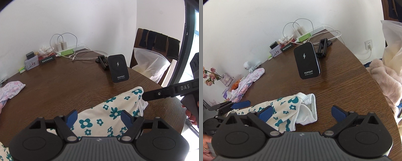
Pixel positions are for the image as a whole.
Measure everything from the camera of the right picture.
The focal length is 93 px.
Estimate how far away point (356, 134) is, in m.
0.048
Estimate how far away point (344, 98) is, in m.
0.173
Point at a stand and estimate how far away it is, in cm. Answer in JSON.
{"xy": [307, 62], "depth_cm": 22.5}
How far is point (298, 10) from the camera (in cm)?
50.8
